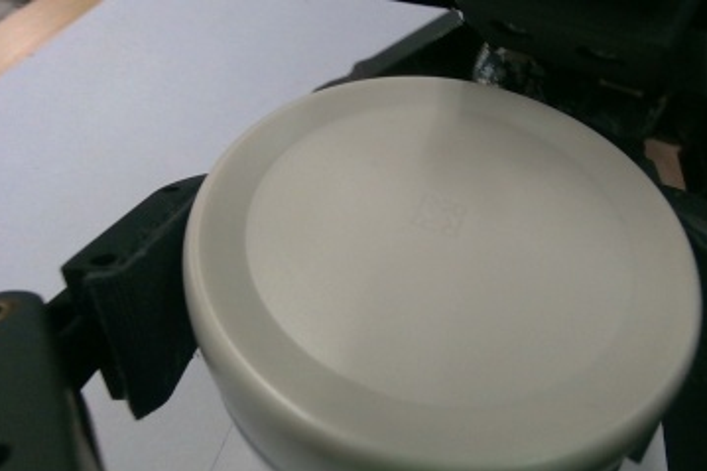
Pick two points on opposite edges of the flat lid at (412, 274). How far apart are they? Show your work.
Physical size ~ 8.6 cm
Edge pixels: (184, 274), (698, 274)
Size in pixels = 698 - 184 = 514 px
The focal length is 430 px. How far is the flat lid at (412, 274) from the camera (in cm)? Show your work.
Depth = focal length * physical size / size in pixels = 430 * 8.6 / 514 = 7.2 cm
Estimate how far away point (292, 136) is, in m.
0.088
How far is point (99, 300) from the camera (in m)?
0.069
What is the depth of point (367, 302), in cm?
6.8
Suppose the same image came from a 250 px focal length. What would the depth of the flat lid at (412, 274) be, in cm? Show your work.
Depth = focal length * physical size / size in pixels = 250 * 8.6 / 514 = 4.2 cm
